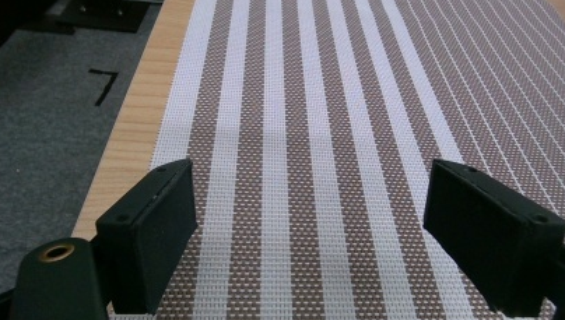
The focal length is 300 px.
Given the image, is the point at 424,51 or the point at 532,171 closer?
the point at 532,171

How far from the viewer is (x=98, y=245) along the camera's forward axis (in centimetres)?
6.6

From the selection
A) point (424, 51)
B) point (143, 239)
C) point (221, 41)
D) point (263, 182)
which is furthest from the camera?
point (424, 51)

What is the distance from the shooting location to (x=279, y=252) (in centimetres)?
11.6

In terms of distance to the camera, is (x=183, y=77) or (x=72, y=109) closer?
(x=183, y=77)

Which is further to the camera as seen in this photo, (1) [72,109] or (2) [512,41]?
(1) [72,109]

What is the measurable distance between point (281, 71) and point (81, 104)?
994 mm

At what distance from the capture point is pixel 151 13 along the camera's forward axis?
4.081 feet

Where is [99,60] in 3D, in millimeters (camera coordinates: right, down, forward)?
(-637, -347, 1056)

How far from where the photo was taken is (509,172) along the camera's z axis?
15.3 cm

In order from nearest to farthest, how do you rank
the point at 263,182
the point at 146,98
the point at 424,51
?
1. the point at 263,182
2. the point at 146,98
3. the point at 424,51

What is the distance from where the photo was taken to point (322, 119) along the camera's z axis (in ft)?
0.517

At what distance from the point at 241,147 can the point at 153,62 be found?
3.00 inches

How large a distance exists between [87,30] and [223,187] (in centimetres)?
133.9

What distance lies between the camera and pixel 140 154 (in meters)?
0.134

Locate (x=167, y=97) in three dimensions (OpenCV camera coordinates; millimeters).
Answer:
(-59, -32, 155)

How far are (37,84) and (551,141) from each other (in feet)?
4.114

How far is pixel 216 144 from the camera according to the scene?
0.463 feet

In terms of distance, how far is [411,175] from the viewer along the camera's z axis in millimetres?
144

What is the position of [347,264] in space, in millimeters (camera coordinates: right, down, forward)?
(25, 40, 116)

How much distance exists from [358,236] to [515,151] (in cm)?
10.8

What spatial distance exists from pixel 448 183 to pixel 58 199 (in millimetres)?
916

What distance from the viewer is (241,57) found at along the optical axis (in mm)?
177
